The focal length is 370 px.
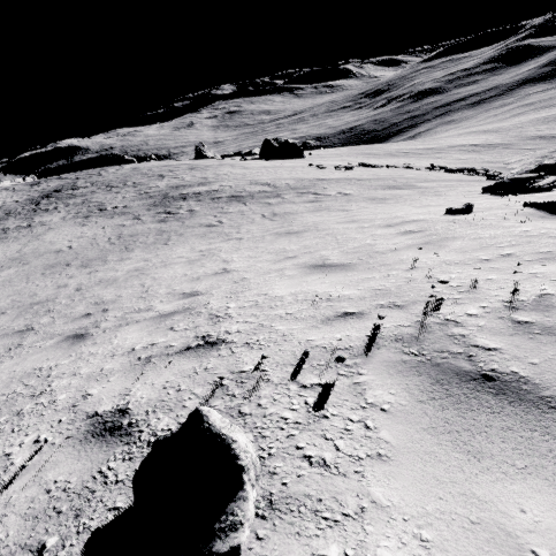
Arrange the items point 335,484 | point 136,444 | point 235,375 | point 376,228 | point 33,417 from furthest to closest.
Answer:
point 376,228 > point 33,417 > point 235,375 > point 136,444 > point 335,484

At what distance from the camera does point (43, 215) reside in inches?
1141

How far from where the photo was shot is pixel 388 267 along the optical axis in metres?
4.99

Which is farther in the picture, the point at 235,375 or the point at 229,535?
the point at 235,375

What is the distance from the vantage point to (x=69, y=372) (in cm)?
388

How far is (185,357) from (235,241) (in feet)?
26.5

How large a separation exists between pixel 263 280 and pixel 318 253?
147cm

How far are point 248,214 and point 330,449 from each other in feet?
46.9

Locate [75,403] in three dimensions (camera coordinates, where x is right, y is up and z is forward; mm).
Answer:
(-1678, -1044, 3045)

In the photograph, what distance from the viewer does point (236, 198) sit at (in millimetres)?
19673

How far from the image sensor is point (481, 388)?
1.96m

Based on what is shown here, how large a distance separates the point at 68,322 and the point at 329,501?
7074 millimetres

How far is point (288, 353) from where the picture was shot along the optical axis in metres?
2.63

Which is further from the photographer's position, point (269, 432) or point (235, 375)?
point (235, 375)

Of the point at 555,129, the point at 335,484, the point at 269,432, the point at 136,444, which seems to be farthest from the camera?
the point at 555,129

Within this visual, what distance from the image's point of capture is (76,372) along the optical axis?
12.5 feet

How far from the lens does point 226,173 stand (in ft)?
99.5

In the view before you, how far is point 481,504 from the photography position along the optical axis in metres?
1.33

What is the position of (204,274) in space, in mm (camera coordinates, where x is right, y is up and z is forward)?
(-1527, 60, 7734)

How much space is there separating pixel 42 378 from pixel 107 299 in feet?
13.2

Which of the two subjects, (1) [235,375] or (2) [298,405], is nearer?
(2) [298,405]

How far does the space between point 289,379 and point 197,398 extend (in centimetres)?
64

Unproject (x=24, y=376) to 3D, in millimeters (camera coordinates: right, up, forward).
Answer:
(-2929, -1153, 4287)
